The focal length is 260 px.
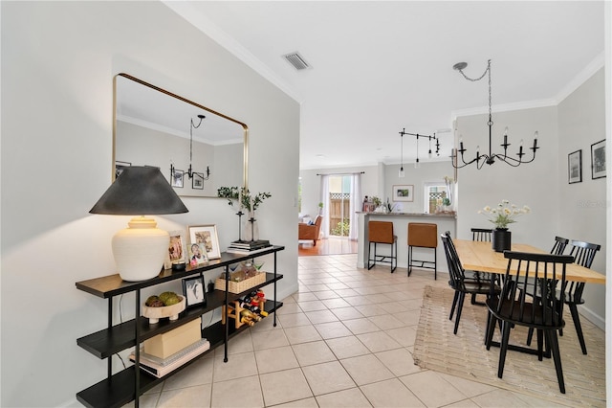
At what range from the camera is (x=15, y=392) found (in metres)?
1.24

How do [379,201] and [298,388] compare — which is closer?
[298,388]

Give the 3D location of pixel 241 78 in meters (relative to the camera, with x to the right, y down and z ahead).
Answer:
(-0.66, -1.28, 2.69)

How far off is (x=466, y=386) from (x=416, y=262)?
351cm

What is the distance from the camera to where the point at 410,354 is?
2.15 m

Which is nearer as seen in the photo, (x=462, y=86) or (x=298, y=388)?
(x=298, y=388)

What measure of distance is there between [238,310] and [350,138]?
482cm

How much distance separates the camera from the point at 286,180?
3449 mm

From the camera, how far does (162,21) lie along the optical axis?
191cm

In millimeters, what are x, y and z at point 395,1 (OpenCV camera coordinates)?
(676, -1529, 1996)

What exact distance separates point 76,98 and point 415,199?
899cm

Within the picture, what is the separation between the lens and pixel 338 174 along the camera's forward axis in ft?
31.9

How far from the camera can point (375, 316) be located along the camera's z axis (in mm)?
2914

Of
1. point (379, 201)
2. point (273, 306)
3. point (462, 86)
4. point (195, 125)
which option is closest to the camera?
point (195, 125)

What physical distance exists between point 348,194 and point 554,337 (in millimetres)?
7962

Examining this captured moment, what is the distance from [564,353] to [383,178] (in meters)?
7.39

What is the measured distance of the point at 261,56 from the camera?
2.77m

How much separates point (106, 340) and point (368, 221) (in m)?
4.50

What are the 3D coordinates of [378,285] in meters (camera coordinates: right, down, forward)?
(1.11, 1.26, 4.05)

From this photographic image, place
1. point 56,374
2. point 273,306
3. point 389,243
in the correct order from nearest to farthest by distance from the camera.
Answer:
point 56,374, point 273,306, point 389,243

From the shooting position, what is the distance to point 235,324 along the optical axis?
7.43 ft

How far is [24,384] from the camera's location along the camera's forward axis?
1.27 meters

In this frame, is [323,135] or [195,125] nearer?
[195,125]
